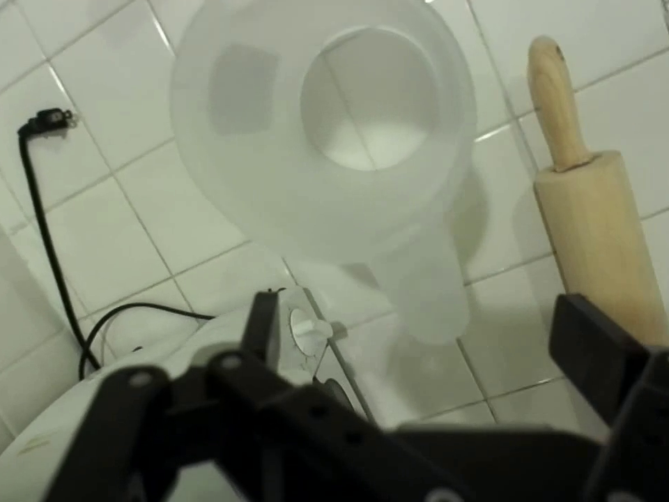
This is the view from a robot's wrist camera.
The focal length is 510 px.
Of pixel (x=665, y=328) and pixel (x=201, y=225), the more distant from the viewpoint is pixel (x=201, y=225).
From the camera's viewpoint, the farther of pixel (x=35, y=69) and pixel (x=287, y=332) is pixel (x=35, y=69).
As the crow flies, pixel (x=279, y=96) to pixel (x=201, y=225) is 5.5 inches.
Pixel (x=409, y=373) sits 18.8 inches from the camera.
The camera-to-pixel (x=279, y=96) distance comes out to 16.4 inches.
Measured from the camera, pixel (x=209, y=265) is 19.0 inches away.
